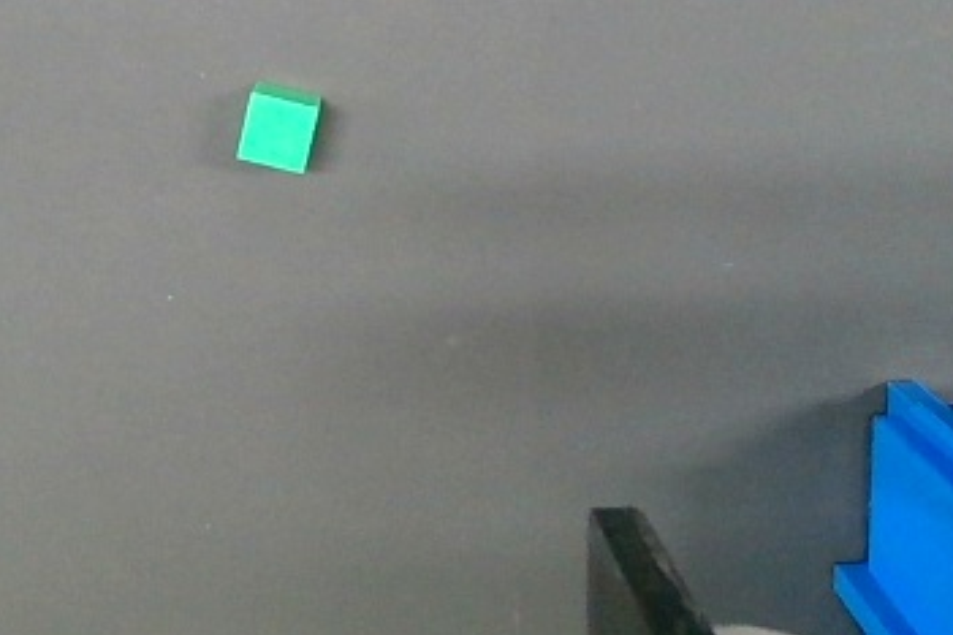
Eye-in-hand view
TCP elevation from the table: 41 cm
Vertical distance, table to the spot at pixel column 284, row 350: 0 cm
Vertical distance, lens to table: 56 cm
